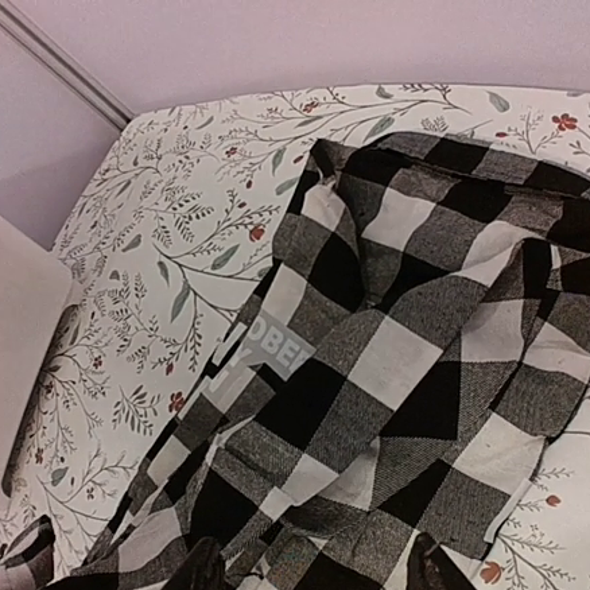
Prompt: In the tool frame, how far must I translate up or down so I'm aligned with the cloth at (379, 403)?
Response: down by 0.038 meters

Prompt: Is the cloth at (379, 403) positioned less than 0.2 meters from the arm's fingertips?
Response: yes

